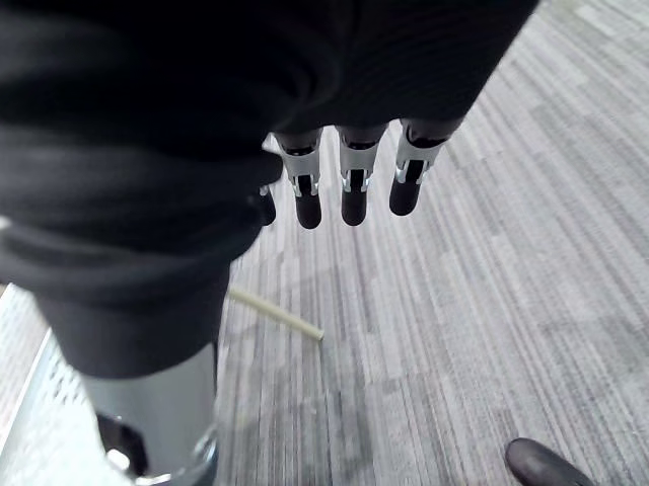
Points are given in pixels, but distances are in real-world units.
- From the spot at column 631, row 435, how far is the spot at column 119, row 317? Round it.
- Around 64 centimeters
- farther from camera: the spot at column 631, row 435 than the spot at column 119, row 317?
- Yes
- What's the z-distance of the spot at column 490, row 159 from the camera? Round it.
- Around 76 centimeters
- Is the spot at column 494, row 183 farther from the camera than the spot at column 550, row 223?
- Yes
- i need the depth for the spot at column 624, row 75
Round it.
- Around 68 centimeters
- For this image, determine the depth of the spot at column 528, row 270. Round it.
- Around 60 centimeters
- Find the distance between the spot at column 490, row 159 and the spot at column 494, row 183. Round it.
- Around 8 centimeters
